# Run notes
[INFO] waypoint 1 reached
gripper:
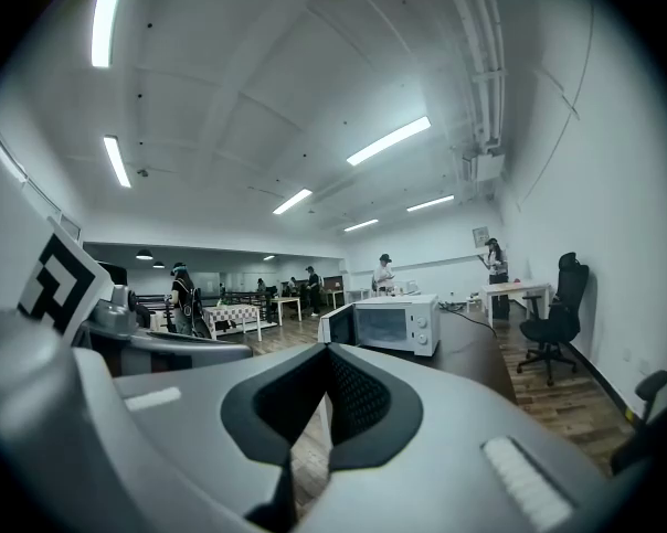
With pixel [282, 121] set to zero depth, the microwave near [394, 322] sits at -1.3 metres.
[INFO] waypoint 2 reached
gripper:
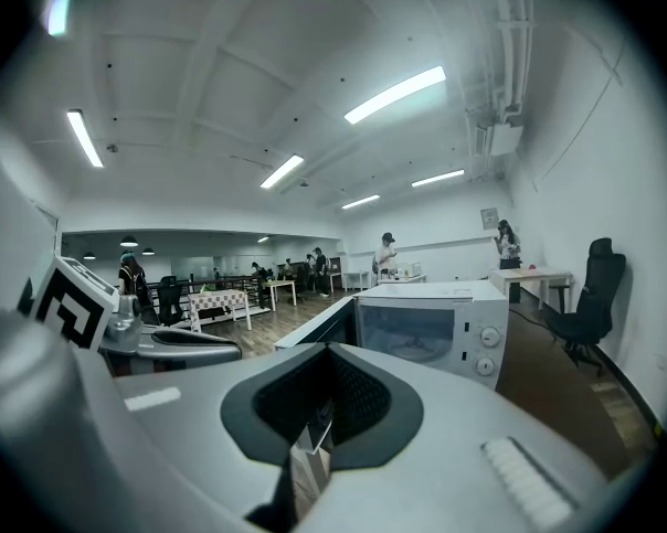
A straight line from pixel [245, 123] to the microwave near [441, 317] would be 3.6 metres long.
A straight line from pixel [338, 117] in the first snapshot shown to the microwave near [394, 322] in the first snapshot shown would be 3.0 metres long.
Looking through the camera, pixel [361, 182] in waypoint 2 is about 4.5 metres away.
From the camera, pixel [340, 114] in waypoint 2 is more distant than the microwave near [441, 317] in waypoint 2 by 1.8 metres.
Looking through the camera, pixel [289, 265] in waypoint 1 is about 6.4 metres away.
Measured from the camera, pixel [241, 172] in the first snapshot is 3.1 metres away.
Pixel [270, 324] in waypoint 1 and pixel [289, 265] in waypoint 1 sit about 2.6 metres from each other.
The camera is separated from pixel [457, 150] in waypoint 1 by 2.2 metres.
